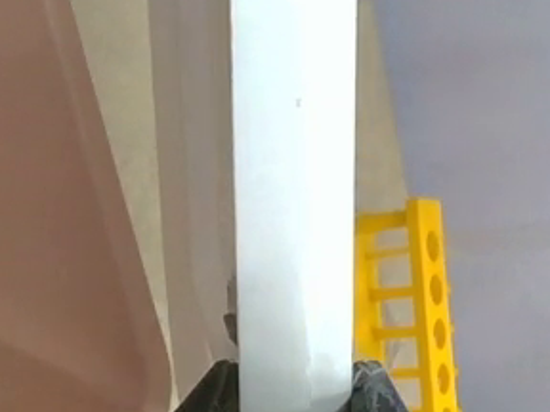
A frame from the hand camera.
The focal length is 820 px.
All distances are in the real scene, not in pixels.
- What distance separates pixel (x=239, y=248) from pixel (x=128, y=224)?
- Approx. 17.4 centimetres.
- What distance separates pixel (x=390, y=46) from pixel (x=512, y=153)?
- Approx. 15.4 centimetres.
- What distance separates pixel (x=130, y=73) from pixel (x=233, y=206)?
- Approx. 38.7 centimetres.
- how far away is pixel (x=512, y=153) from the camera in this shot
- Approx. 72.6 centimetres.
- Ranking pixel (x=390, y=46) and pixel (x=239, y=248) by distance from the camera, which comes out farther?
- Pixel (x=390, y=46).
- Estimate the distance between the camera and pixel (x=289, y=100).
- Approx. 10.3 centimetres.
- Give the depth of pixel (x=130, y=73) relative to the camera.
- Approx. 47.9 centimetres.
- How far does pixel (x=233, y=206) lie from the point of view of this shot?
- Approx. 10.7 centimetres.
